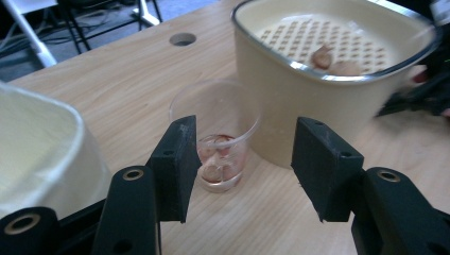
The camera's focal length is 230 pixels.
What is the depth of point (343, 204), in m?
0.08
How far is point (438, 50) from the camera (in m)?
0.27
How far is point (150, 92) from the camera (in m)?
0.33
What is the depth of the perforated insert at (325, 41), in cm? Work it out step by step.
Physical size ~ 11.6 cm
Edge pixels: (261, 31), (387, 52)
Size in pixels = sqrt((387 - 261)**2 + (52 - 31)**2) = 128 px
Distance = focal length * physical size / size in pixels = 230 * 11.6 / 128 = 20.8 cm
